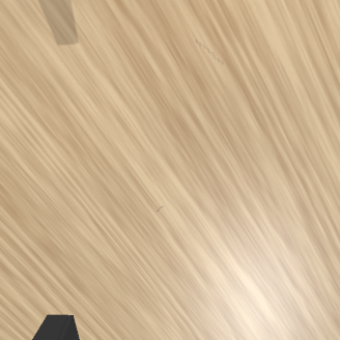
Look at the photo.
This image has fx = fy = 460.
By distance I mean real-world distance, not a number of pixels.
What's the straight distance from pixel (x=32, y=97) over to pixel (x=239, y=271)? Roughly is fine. about 4 inches
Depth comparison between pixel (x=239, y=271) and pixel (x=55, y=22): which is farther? pixel (x=239, y=271)
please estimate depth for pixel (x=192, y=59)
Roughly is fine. about 5 inches
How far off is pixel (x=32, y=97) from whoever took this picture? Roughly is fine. about 6 inches
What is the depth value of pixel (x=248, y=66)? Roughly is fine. about 5 inches
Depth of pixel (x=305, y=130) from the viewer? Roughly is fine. about 6 inches
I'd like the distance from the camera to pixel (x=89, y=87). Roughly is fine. about 6 inches
